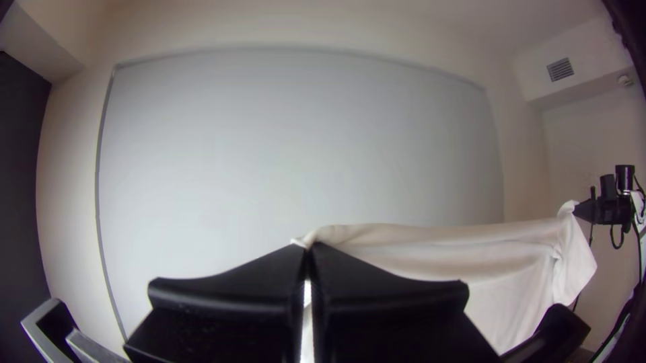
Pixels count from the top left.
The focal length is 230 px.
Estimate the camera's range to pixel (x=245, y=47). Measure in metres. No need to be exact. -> Roughly 0.74 m.
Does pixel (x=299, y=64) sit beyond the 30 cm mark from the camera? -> yes
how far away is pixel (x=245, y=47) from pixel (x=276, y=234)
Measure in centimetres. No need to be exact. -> Around 69 cm.
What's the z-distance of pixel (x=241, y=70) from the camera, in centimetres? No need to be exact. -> About 74 cm from the camera.
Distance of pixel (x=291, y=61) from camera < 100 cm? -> yes
